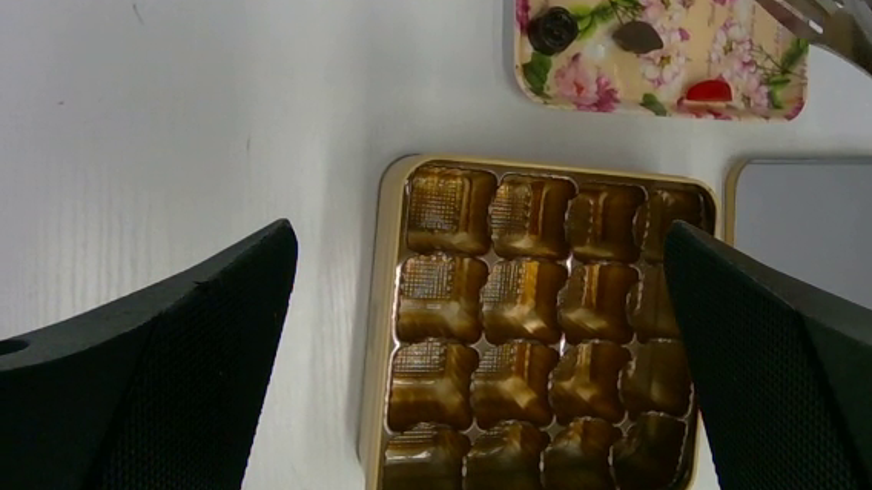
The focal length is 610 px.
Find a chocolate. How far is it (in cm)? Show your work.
Location: (553, 26)
Edge pixels: (533, 45), (574, 17)
Apparent size = sqrt((574 - 533)^2 + (45 - 17)^2) = 50 px
Physical size ≈ 2.8 cm
Distance from the camera = focal length * physical size / apparent size = 610 * 2.8 / 50 = 34.2 cm
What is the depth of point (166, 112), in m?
0.294
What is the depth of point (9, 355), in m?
0.073
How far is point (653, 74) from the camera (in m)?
0.380
